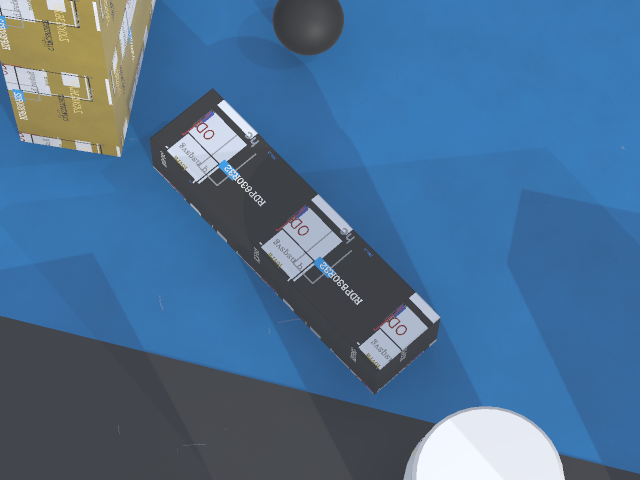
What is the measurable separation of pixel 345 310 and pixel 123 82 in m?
0.173

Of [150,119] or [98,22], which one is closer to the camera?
[98,22]

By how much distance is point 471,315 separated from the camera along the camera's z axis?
3.796ft

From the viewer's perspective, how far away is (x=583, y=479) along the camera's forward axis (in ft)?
3.681

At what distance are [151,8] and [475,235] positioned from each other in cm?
22.3

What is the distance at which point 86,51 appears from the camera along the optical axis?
1078 mm

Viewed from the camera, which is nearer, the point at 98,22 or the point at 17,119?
the point at 98,22

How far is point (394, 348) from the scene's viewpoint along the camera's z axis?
1.109 metres

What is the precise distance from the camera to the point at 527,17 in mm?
1228

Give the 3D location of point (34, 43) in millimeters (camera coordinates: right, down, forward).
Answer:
(-142, -98, 1079)

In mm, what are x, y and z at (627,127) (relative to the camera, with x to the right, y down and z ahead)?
(171, -62, 1202)

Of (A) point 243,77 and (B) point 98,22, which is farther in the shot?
(A) point 243,77

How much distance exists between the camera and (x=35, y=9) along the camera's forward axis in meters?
1.046

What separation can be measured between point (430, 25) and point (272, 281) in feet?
0.605

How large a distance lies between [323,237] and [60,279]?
14.5 cm

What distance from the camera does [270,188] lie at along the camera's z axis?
1.143 metres

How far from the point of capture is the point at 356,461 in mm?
1124
